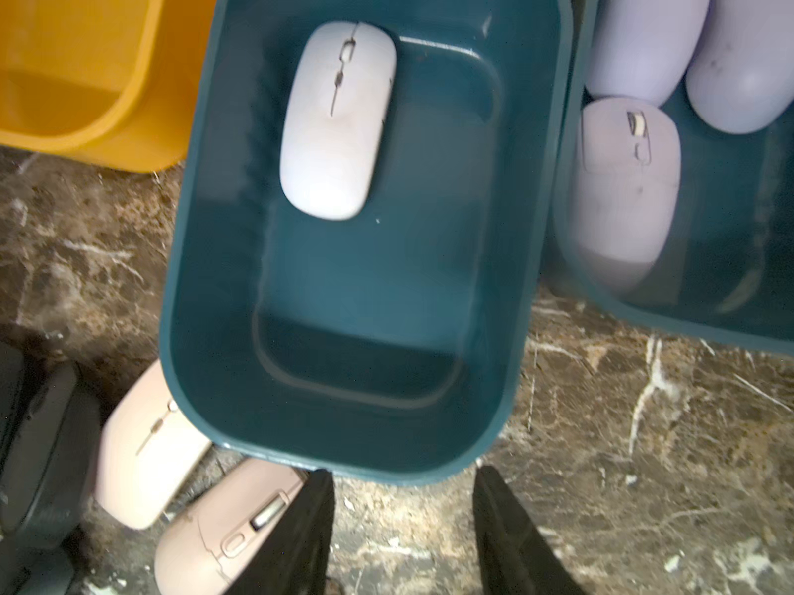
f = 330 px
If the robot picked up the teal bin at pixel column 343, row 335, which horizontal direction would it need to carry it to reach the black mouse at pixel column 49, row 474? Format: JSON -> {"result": "left"}
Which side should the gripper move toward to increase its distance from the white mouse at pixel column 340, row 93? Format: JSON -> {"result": "right"}
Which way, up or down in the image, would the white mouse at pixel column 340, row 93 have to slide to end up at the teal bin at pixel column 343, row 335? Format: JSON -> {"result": "down"}
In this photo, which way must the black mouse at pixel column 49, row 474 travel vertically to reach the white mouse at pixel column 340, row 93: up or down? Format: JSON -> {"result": "up"}
